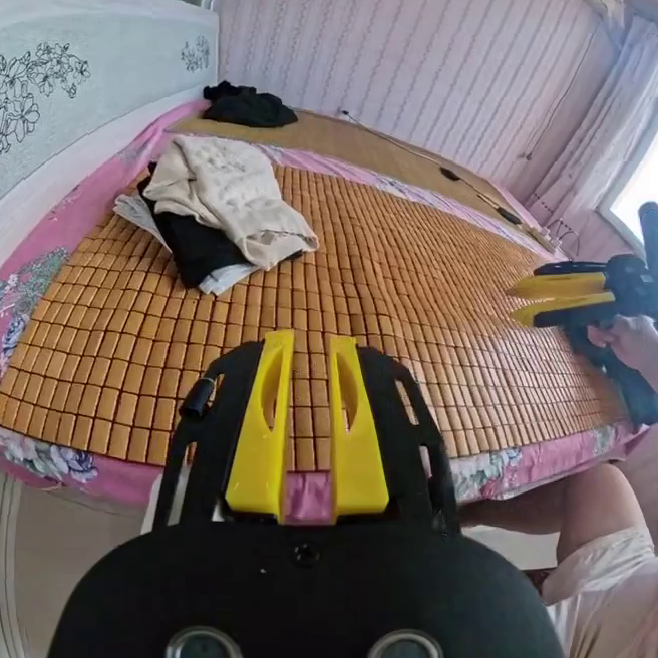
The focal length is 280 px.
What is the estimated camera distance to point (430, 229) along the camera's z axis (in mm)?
868

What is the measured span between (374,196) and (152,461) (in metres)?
0.930

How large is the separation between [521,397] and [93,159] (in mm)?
1203

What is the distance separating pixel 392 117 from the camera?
61.45 inches

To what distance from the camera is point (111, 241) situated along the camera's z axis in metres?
0.410

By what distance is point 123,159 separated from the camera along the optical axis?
0.599 metres

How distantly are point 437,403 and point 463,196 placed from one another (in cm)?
130.1

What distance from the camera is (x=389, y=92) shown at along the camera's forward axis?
1423 millimetres

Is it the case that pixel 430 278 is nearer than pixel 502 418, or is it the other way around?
pixel 502 418

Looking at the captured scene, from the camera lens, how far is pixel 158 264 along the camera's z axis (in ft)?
1.375

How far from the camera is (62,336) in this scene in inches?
11.21

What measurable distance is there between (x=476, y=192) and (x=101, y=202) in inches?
71.28

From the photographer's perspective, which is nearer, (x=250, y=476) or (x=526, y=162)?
(x=250, y=476)

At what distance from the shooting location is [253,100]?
3.642ft

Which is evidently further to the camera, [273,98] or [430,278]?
[273,98]

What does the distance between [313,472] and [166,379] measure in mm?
217

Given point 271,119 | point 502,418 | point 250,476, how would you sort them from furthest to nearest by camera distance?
1. point 271,119
2. point 502,418
3. point 250,476

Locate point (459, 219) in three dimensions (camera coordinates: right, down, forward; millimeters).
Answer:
(541, -450, 1045)

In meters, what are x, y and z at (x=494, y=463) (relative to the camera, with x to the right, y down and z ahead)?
(0.285, 0.228, 0.404)

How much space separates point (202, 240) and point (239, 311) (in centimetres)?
14.1

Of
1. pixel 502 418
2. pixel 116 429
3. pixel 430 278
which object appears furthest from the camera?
pixel 430 278

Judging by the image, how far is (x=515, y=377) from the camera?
54.8 centimetres

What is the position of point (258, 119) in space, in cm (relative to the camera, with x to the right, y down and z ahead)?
(-31.2, -95.6, 105.6)
